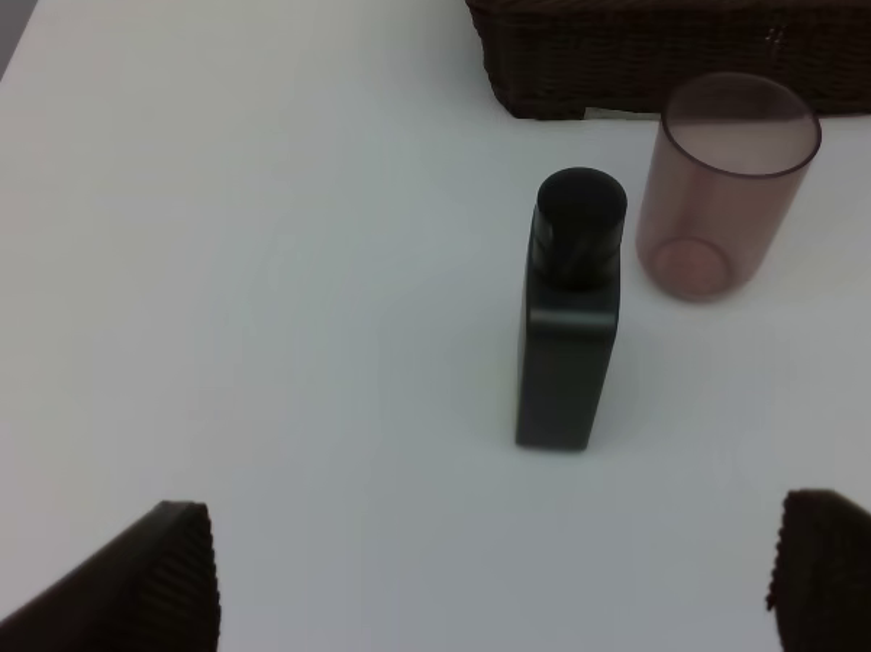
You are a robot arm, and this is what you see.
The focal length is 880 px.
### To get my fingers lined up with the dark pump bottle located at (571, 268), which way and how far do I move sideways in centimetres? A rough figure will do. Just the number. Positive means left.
-3

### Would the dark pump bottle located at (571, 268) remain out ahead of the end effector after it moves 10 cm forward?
yes

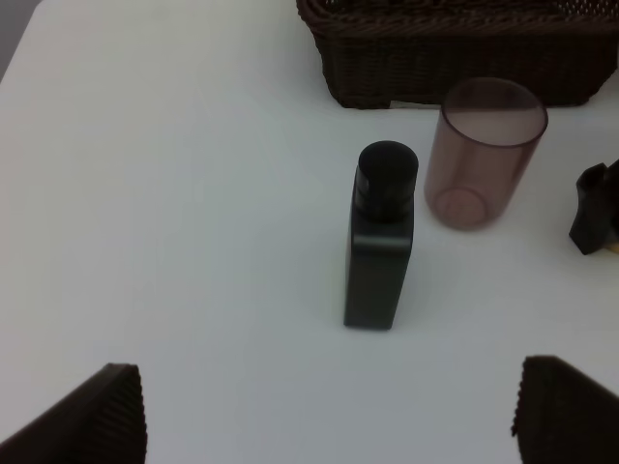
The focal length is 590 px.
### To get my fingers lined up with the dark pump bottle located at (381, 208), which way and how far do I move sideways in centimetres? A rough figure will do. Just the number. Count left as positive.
-3

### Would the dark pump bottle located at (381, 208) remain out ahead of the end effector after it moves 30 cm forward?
no

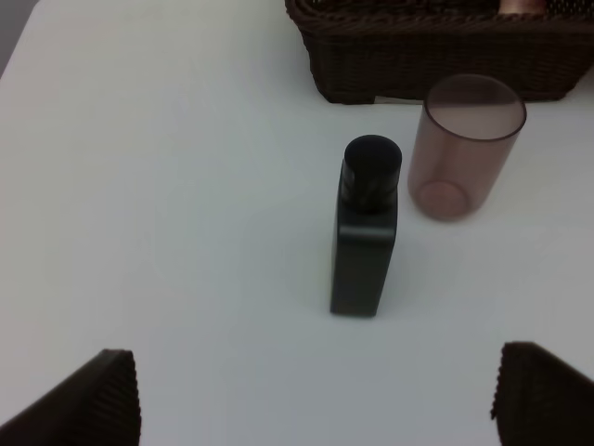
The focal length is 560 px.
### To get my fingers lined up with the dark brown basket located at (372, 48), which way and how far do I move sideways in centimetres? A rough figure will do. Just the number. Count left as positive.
-5

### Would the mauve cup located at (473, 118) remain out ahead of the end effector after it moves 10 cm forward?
yes

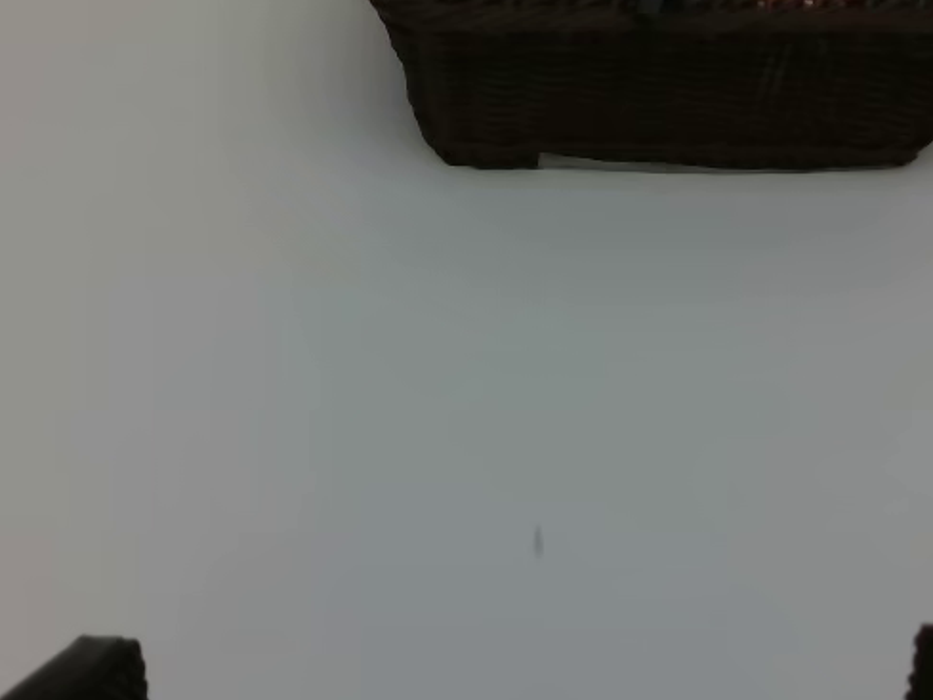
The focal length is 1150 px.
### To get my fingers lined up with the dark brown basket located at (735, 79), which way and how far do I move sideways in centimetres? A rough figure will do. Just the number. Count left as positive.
-10

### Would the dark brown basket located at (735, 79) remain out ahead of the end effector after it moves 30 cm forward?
yes

